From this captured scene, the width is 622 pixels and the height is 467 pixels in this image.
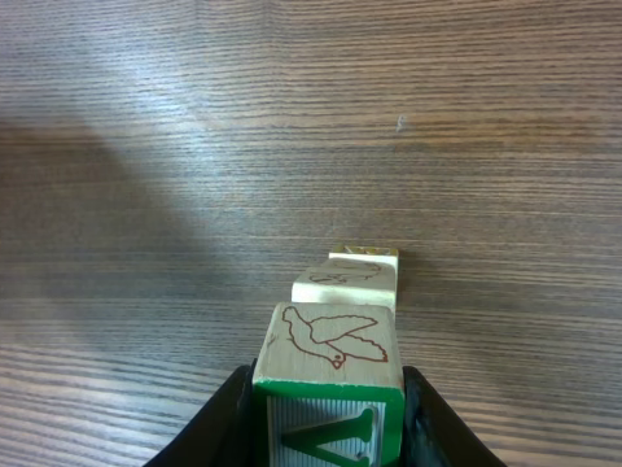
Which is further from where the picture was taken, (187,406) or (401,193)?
(187,406)

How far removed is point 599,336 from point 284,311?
0.168m

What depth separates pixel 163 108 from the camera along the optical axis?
226 millimetres

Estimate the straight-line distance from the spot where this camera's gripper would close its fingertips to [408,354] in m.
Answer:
0.126

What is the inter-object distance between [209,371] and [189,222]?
83 millimetres

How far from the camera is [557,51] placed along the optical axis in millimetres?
183

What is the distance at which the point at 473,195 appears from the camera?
0.196 meters

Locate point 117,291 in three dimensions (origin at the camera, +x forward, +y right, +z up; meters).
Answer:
(0.242, -0.109, -0.033)

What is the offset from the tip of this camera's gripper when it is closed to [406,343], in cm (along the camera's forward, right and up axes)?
(11.5, 4.4, -2.0)

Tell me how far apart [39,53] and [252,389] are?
0.811ft

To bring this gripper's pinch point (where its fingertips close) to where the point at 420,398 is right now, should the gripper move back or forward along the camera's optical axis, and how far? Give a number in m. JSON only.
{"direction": "back", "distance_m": 0.020}

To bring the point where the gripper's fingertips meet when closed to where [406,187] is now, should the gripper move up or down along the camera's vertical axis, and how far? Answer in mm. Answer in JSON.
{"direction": "up", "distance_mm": 57}

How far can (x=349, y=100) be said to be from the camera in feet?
0.672

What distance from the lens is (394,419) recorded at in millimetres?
79

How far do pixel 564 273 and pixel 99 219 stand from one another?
244mm

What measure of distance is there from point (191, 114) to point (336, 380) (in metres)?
0.182

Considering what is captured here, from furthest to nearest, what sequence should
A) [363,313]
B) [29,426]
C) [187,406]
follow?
[29,426], [187,406], [363,313]

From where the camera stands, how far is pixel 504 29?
18.7 centimetres

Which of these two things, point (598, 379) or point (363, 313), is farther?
point (598, 379)

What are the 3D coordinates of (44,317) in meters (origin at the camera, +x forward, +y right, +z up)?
(0.254, -0.157, -0.049)

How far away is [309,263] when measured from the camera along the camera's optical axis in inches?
8.54

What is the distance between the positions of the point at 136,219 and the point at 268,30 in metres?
0.123

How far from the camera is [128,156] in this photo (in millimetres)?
233

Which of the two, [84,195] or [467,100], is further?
[84,195]

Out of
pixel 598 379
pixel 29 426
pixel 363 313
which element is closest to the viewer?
pixel 363 313

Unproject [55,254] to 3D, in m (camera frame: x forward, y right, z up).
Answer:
(0.248, -0.148, -0.012)

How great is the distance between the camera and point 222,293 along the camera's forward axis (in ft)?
0.749
